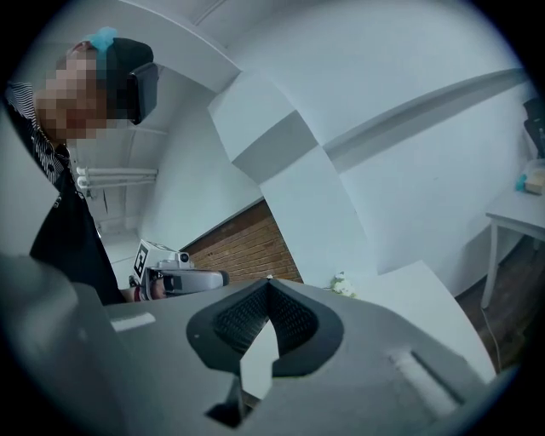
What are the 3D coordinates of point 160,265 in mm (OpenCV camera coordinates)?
(-189, 84, 174)

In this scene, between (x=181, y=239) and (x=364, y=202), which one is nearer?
(x=364, y=202)

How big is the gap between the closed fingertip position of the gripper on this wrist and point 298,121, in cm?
54.7

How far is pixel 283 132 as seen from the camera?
0.47 metres

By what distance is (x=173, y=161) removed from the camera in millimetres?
1223

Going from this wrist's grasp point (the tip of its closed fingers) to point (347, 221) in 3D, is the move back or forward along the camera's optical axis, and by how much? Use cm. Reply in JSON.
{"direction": "forward", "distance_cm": 40.4}

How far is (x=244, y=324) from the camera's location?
6.8 centimetres

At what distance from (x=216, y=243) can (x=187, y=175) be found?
73.4 centimetres

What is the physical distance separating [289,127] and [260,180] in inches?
12.13

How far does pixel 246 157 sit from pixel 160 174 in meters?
1.72

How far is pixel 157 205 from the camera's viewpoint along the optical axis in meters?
1.62

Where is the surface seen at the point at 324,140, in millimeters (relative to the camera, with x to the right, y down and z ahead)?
(241, -337, 501)

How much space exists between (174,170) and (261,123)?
131.9 centimetres

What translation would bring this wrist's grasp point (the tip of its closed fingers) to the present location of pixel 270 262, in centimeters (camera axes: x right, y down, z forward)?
(1.0, 31.6, 88.3)

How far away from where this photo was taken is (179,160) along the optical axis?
115.4 centimetres

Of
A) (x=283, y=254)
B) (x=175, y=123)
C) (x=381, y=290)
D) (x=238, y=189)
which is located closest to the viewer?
(x=381, y=290)

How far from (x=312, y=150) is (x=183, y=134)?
1360mm

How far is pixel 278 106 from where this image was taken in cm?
42.3

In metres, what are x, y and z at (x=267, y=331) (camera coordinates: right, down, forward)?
(-0.010, 0.544, 0.487)

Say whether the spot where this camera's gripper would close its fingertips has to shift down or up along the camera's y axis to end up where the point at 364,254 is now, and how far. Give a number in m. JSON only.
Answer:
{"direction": "down", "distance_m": 0.117}

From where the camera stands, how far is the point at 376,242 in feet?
1.88

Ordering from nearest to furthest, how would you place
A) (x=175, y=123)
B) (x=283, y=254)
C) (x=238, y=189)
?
(x=238, y=189) < (x=283, y=254) < (x=175, y=123)

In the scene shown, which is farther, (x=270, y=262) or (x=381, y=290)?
(x=270, y=262)

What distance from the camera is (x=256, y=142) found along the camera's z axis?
0.50 metres

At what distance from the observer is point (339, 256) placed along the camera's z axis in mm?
554

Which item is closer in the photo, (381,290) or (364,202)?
(381,290)

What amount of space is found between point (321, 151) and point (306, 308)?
59.3cm
